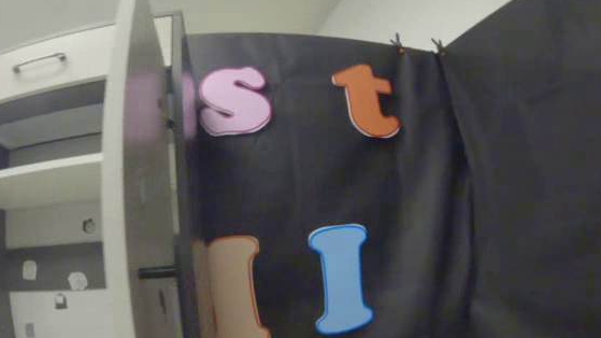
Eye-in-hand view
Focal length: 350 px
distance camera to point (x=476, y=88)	99 cm.
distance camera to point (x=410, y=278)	87 cm.
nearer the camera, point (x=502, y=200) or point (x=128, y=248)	Point (x=128, y=248).
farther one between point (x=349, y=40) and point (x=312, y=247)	Point (x=349, y=40).
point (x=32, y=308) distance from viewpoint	58 cm.
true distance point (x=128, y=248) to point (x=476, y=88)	110 cm.
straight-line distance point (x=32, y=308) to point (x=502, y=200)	129 cm.
